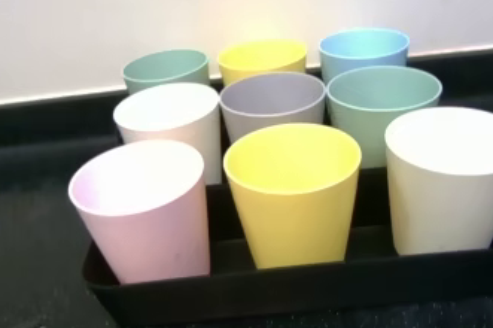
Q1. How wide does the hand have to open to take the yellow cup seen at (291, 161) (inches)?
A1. 2.5 in.

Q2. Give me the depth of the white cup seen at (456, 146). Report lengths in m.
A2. 0.284 m.

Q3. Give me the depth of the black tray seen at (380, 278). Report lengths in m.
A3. 0.269 m.

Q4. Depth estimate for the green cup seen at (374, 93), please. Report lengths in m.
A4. 0.372 m.

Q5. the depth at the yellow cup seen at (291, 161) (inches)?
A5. 11.8 in.

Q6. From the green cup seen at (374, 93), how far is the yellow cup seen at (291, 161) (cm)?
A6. 11.8 cm.

